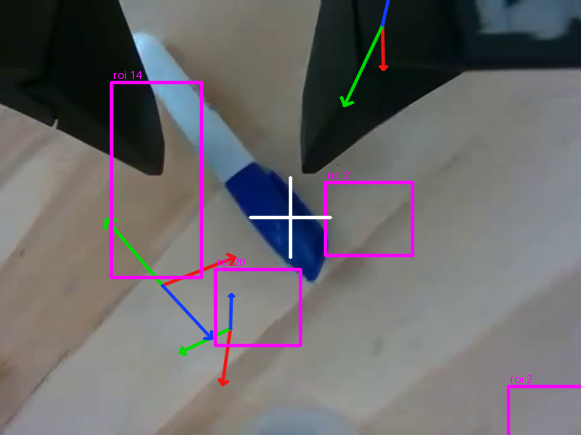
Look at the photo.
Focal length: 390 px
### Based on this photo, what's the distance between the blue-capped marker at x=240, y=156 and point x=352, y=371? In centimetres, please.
7.9

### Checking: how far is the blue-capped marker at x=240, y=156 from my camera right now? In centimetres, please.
11.8

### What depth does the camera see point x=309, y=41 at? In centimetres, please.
11.3

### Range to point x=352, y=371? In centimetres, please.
13.2

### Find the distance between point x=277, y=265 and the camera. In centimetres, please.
12.8

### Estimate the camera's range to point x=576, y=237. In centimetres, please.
11.5

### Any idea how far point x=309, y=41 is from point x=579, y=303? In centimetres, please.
10.8

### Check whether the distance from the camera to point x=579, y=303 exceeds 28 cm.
No.

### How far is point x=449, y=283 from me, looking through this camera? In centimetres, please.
12.2

